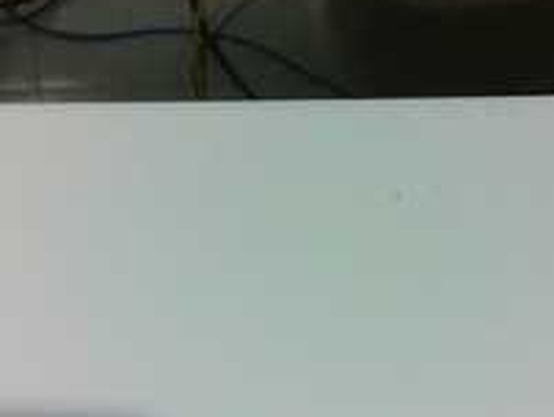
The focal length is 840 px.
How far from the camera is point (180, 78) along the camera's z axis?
4.345 ft

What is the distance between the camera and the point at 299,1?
4.340 feet

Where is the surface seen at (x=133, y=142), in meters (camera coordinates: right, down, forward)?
(-0.057, -0.026, 0.339)

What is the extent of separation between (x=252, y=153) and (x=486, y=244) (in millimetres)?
100

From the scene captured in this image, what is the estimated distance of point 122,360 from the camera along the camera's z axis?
335mm

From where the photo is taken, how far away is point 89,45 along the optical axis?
133.0 centimetres

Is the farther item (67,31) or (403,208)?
(67,31)

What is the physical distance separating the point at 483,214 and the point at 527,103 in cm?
4.7

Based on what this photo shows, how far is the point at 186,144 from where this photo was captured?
1.110ft

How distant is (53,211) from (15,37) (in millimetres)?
1076

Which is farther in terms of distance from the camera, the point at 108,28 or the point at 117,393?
the point at 108,28

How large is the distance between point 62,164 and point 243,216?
0.244ft

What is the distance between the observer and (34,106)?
1.119 ft

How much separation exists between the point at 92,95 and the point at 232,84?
0.710ft

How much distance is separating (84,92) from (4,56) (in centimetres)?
13.2

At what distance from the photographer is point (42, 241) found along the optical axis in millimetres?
338

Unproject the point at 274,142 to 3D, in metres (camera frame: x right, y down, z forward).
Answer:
(-0.001, -0.026, 0.337)

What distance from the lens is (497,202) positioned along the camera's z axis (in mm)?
334

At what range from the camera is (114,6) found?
4.365 feet

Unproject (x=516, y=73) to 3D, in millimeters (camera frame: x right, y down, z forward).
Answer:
(327, -184, 1157)
